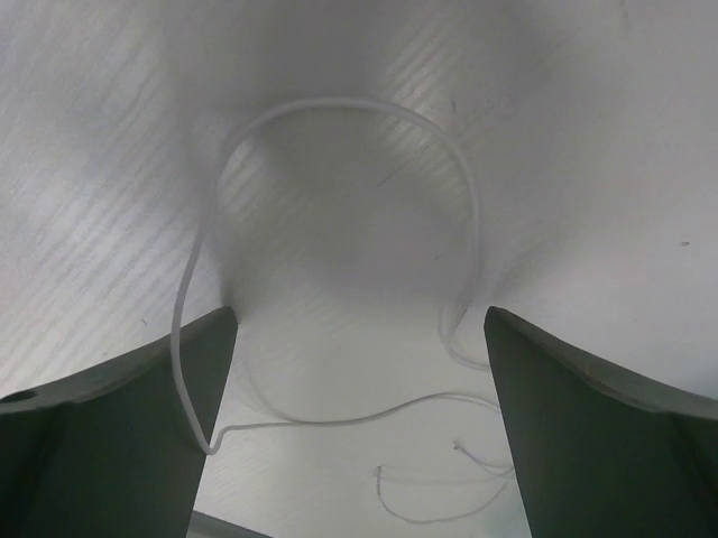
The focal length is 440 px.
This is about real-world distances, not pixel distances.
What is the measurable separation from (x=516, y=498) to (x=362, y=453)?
0.13 meters

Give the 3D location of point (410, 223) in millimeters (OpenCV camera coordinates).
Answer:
(16, -14, 142)

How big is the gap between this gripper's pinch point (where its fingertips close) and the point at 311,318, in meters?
0.02

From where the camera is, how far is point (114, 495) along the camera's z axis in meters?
0.08

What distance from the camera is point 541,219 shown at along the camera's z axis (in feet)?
0.48

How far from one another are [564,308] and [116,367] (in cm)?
15.8

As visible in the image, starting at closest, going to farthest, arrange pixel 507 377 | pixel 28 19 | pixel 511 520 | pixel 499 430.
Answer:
1. pixel 28 19
2. pixel 507 377
3. pixel 499 430
4. pixel 511 520

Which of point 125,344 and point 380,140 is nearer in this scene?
point 380,140

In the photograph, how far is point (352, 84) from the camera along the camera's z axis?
0.12m

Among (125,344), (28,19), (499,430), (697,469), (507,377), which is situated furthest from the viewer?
(499,430)

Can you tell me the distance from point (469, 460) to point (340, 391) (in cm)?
10.2

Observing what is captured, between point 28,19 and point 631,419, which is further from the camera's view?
point 28,19

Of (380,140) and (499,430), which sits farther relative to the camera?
(499,430)

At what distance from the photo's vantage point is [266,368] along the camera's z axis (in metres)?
0.18

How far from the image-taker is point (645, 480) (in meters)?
0.07

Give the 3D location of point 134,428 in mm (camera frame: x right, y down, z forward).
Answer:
(-45, 33, 86)

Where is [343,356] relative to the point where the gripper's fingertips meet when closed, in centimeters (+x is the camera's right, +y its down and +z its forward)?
(-0.5, 1.9, 2.8)

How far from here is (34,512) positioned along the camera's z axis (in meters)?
0.06

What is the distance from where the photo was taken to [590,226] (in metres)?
0.15

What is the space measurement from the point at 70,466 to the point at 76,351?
108 mm

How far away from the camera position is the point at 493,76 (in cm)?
11.7

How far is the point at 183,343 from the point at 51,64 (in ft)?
0.24

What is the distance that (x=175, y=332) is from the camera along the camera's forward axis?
0.12 m

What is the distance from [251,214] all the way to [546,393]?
3.75 inches

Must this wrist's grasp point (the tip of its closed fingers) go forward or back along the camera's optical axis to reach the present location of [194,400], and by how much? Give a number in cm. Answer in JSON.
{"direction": "back", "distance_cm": 3.3}

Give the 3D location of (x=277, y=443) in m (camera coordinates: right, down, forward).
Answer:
(-0.040, 0.086, 0.210)

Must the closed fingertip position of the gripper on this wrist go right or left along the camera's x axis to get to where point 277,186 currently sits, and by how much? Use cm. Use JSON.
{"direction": "left", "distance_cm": 2.3}
